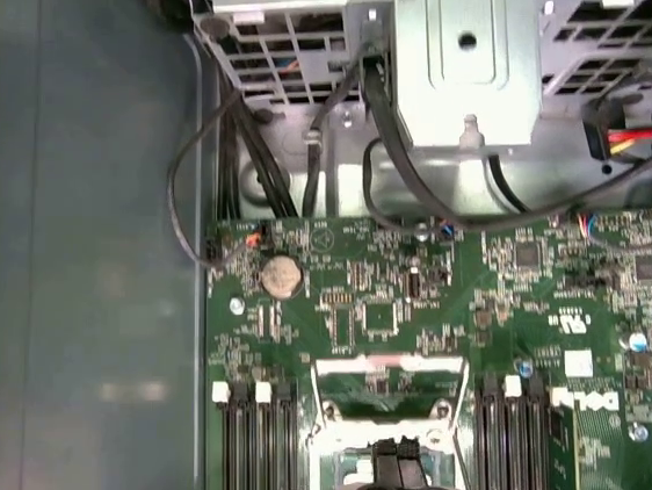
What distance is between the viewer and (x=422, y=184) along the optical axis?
0.575 ft

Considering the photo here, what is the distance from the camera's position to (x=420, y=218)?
231 mm

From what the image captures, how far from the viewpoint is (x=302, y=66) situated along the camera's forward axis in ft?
0.686

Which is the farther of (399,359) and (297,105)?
(297,105)

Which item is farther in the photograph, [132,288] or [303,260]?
[303,260]

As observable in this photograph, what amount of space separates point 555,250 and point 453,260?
51mm

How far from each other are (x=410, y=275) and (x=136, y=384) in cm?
12.6

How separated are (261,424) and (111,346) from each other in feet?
0.313

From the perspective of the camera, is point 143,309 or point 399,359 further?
point 399,359

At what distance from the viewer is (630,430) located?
211mm

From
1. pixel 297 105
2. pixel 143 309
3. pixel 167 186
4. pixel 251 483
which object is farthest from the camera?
pixel 297 105

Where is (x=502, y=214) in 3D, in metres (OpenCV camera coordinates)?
(0.093, -0.016, 0.240)

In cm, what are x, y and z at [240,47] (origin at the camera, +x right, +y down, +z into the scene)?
(-3.5, -8.1, 19.2)

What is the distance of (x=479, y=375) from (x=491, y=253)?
2.37 inches

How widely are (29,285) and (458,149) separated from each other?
0.134 meters

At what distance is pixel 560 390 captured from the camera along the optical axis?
0.198 meters

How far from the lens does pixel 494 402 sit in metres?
0.213

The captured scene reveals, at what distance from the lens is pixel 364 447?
216mm

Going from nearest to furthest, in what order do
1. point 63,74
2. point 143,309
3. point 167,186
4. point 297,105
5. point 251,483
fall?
point 63,74, point 143,309, point 167,186, point 251,483, point 297,105

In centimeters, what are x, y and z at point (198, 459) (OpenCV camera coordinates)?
(-6.2, 10.5, 22.3)

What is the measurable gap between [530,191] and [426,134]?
4.55 inches

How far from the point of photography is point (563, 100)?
0.796 feet

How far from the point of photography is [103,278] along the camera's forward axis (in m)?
0.153
